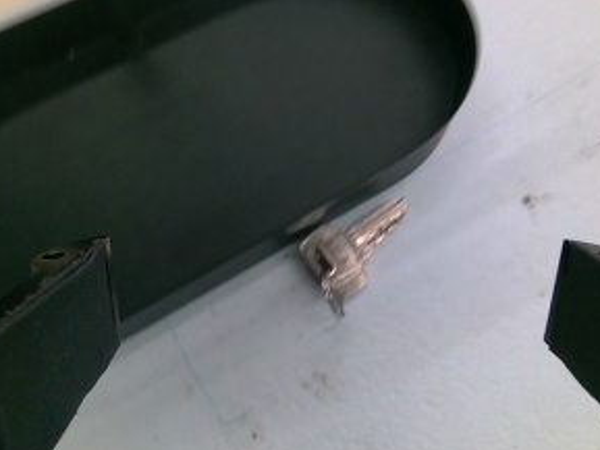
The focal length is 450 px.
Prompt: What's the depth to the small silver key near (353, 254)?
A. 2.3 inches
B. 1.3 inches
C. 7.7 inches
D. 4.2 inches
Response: C

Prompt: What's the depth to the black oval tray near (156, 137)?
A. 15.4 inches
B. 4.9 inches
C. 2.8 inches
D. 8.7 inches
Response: D

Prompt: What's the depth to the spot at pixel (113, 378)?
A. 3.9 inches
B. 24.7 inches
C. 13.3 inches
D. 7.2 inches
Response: D

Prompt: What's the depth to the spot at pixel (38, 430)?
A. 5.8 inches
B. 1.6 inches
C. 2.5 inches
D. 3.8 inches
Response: C

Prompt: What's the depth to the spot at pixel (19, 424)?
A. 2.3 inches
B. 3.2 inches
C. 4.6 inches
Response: A

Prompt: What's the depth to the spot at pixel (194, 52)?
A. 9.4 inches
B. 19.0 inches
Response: A

